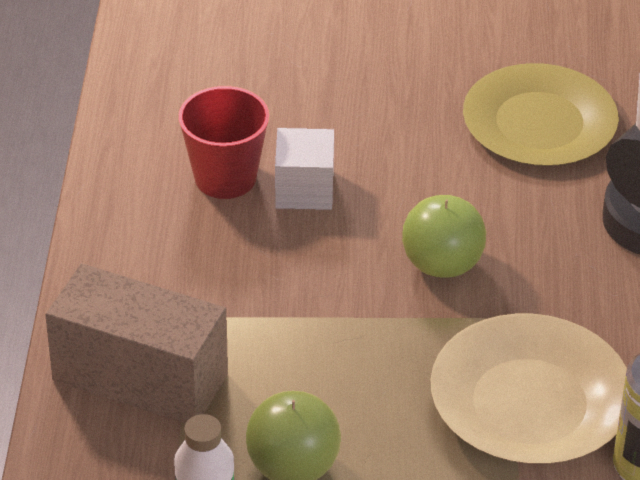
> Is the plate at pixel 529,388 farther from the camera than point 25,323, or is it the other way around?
point 25,323
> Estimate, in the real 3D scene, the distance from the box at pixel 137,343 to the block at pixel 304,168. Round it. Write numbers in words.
thirty-one centimetres
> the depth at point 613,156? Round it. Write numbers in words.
two hundred sixteen centimetres
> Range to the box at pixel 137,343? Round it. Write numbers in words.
one hundred ninety-nine centimetres
